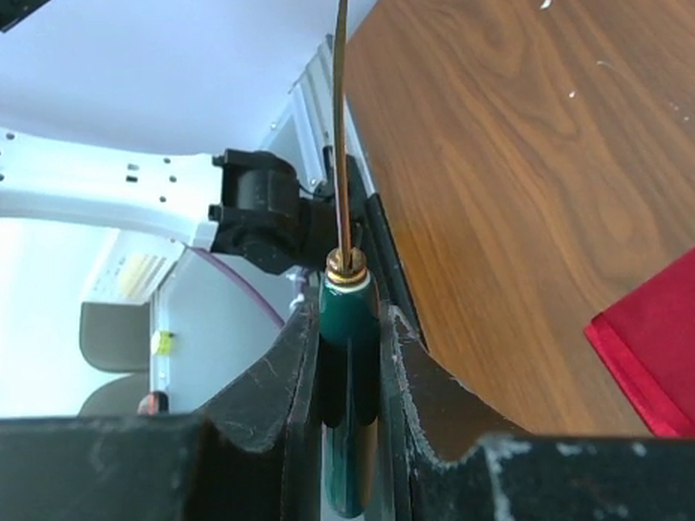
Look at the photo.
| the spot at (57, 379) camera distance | 2287 mm |
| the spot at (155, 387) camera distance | 923 mm |
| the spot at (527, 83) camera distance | 429 mm |
